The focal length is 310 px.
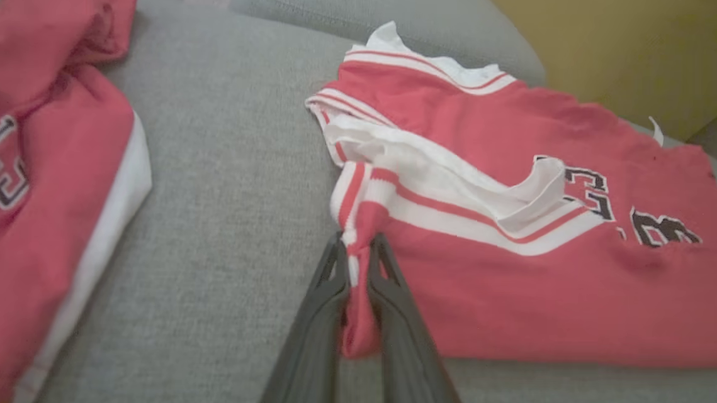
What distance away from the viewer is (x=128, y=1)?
195mm

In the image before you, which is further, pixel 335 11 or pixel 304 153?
pixel 335 11

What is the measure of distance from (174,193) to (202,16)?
196 millimetres

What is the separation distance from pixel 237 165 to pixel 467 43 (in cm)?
48.1

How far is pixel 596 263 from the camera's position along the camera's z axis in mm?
157

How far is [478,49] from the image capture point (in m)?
0.502

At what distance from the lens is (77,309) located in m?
0.088

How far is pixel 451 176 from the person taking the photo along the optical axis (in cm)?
15.5

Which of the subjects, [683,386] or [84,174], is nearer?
[84,174]

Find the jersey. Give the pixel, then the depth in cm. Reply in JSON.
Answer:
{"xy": [520, 288], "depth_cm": 13.6}

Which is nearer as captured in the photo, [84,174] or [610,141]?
[84,174]

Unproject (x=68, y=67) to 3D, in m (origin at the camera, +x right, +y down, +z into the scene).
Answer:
(-0.141, -0.066, 0.145)

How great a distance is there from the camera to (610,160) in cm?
25.2

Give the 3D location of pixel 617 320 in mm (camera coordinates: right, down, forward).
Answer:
(124, 57, 141)

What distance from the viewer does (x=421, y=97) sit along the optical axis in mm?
221

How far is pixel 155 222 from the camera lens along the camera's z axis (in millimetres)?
119

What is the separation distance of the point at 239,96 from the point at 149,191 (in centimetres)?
8.3

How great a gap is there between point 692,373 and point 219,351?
0.757ft
